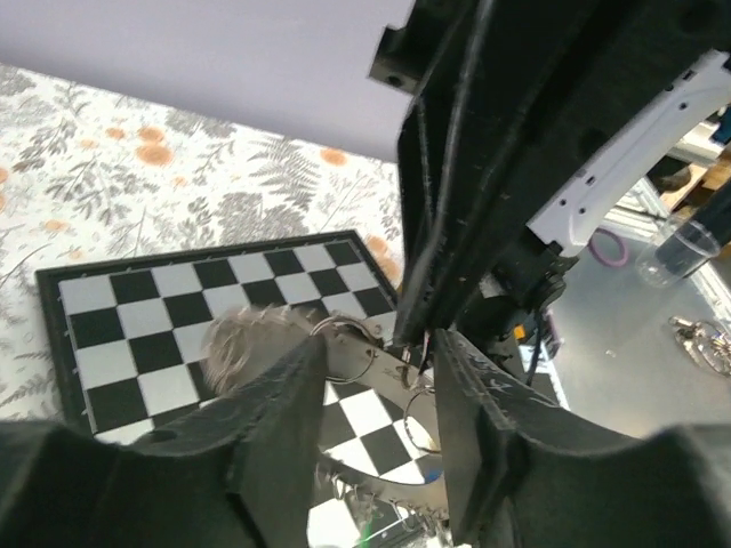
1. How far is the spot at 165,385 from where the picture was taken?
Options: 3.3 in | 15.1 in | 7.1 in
15.1 in
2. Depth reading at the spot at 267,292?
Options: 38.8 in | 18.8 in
18.8 in
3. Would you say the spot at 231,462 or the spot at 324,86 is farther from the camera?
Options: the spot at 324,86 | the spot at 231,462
the spot at 324,86
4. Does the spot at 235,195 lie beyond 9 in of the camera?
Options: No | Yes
Yes
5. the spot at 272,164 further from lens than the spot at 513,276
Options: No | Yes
Yes
